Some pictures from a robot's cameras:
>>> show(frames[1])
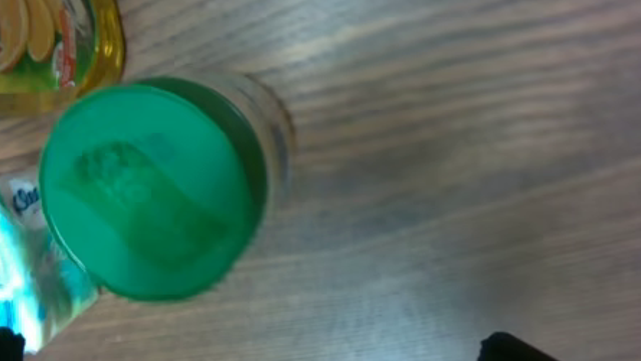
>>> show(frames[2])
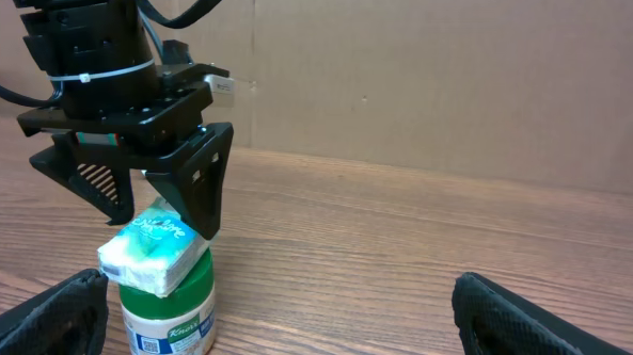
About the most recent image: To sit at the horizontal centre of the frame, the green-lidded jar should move right.
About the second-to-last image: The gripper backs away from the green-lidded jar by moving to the right.
